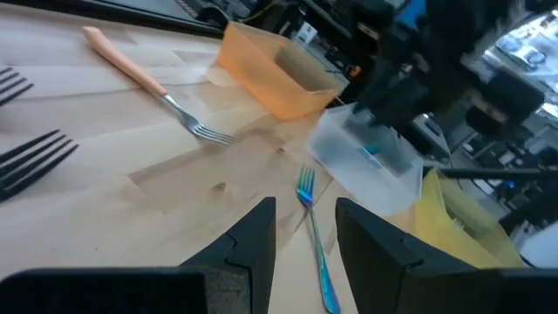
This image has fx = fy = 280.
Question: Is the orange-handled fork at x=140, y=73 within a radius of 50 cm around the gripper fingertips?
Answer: Yes

